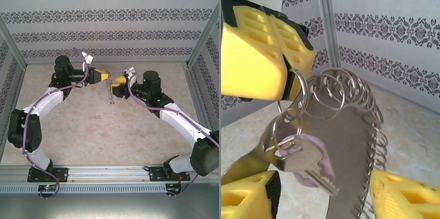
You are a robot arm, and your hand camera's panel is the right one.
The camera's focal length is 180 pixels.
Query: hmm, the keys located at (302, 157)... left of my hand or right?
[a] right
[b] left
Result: [b]
